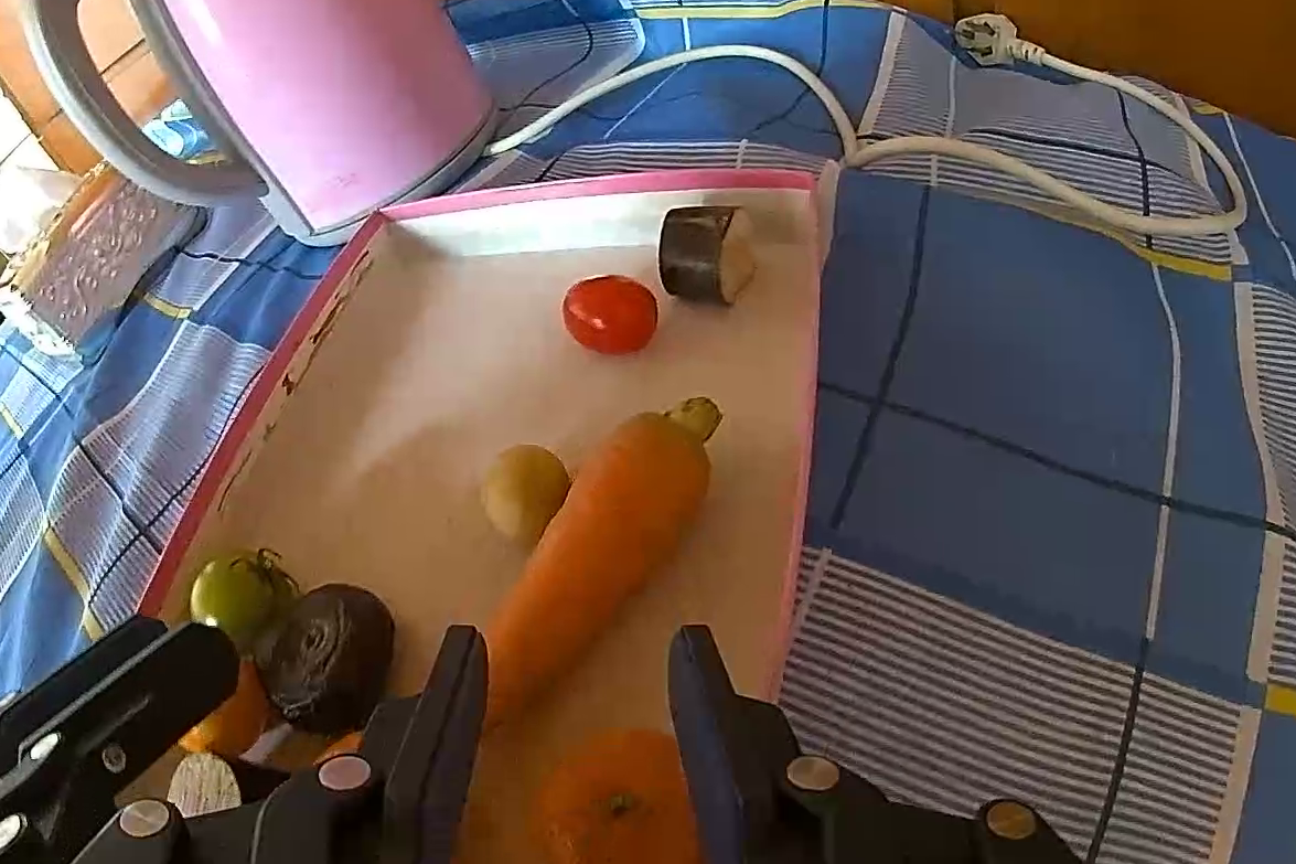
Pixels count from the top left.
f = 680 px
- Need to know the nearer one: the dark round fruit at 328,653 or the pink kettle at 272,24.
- The dark round fruit, it seems.
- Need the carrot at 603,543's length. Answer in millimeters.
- It measures roughly 100 millimetres.
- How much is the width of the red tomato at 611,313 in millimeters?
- roughly 32 millimetres
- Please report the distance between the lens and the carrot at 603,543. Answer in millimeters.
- It's roughly 161 millimetres from the lens.
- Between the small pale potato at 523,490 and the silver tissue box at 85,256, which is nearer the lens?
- The closer one is the small pale potato.
